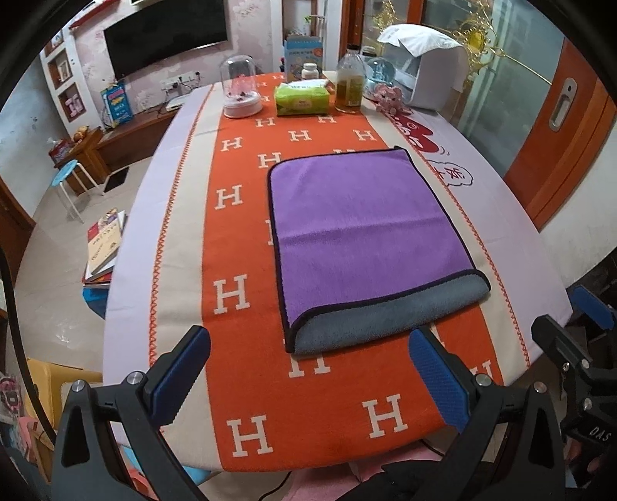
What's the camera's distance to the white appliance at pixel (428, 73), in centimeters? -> 47.9 cm
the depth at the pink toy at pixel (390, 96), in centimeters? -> 52.1 cm
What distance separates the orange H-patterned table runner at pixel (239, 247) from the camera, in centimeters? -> 32.2 cm
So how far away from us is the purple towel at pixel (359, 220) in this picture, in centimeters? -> 34.3 cm
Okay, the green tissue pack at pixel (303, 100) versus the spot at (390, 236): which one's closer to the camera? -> the spot at (390, 236)
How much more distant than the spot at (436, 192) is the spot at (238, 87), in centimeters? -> 7.7 cm
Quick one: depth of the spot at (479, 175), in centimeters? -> 44.5 cm
